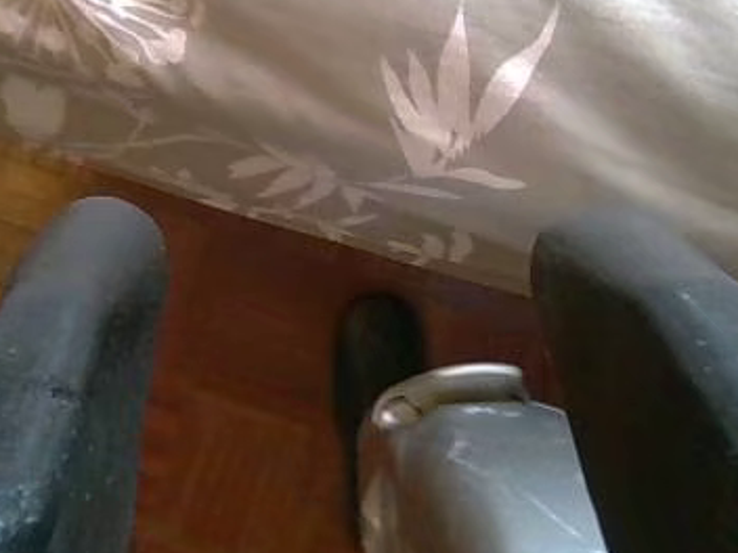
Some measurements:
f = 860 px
Prompt: Does the spot at (271,447) lie beyond 0.3 m of the camera?
Response: yep

Prompt: How far is the spot at (263,36) from where the picture was taken, in m?
Response: That's 0.250 m.

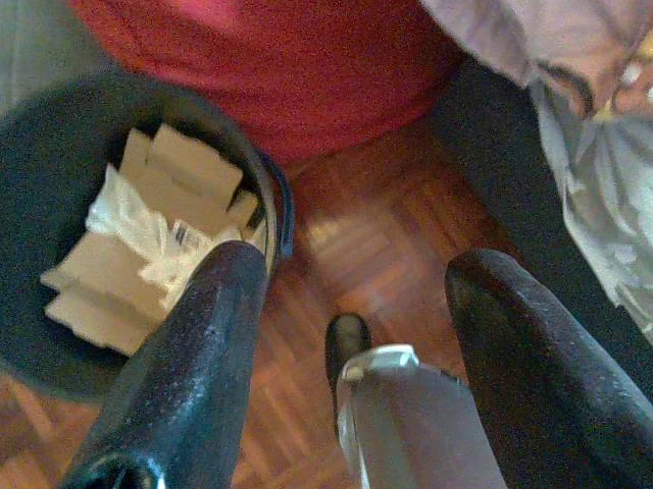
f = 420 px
Prompt: Does the spot at (110,328) lie beyond 0.72 m of the camera?
Response: nope

Prompt: How far is the dark bin near (61,132) from where the picture was taken, in m?
Response: That's 0.407 m.

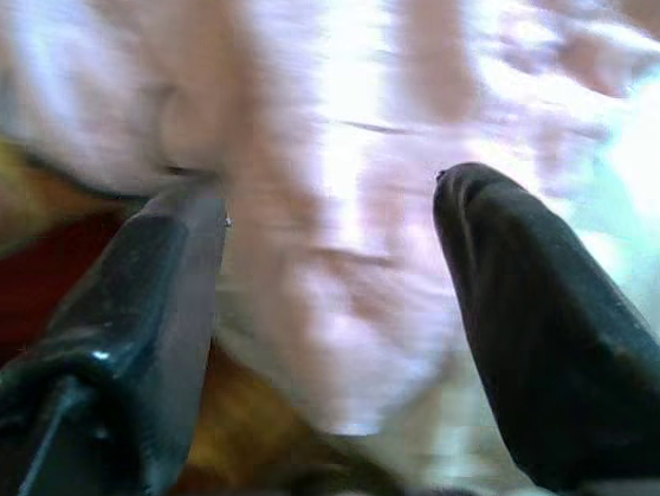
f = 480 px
Prompt: Does the spot at (125,276) lie beyond 0.029 m of the camera?
Response: yep

Prompt: How far is the spot at (474,107) from where the picture was taken, in m?
Response: That's 0.180 m.

